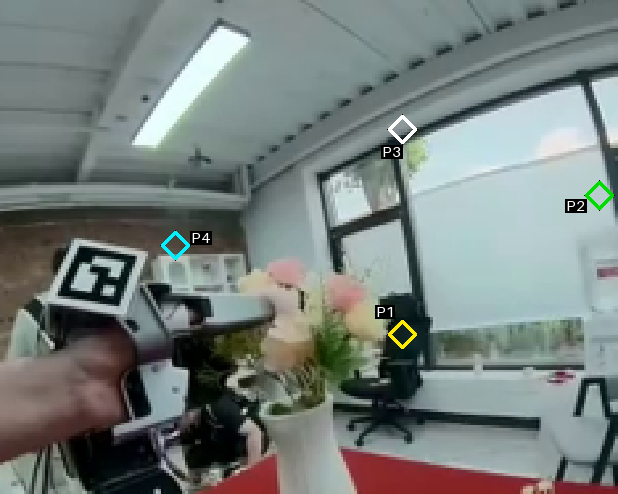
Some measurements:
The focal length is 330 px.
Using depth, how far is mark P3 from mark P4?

About 256 centimeters.

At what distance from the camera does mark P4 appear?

360 centimeters.

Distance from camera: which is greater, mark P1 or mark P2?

mark P1

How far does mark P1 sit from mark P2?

About 190 centimeters apart.

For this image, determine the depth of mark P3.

Mark P3 sits about 304 centimeters away.

